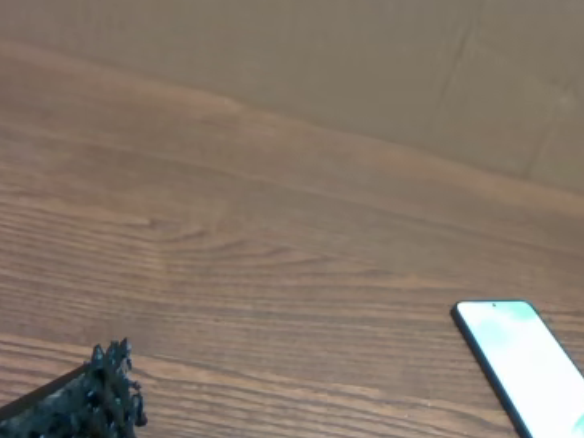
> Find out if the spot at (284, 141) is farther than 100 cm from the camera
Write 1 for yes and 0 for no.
0
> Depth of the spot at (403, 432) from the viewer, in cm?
29.5 cm
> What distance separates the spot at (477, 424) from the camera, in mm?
308 mm
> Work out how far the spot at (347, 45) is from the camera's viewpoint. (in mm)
578 mm
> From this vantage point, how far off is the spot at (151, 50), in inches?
23.6 in
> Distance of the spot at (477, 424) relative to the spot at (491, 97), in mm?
413 mm
